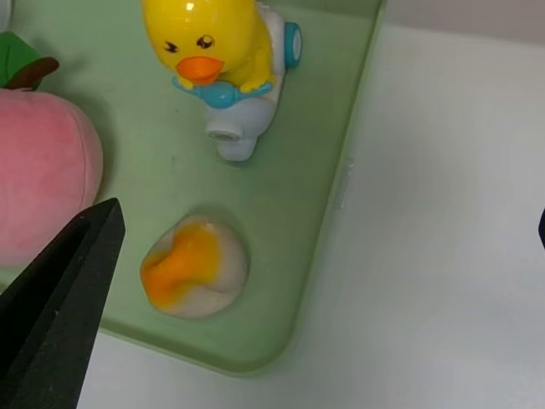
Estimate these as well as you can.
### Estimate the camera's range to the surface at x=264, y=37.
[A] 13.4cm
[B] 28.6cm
B

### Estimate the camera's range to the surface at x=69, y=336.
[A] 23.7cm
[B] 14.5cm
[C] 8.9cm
C

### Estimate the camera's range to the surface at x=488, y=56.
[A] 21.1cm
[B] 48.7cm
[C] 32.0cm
C

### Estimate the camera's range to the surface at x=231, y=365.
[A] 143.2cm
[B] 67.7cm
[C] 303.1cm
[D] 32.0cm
D

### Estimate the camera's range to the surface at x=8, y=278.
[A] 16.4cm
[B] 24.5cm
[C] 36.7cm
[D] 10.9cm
C

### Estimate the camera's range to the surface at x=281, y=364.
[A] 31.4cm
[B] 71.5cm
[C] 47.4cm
A

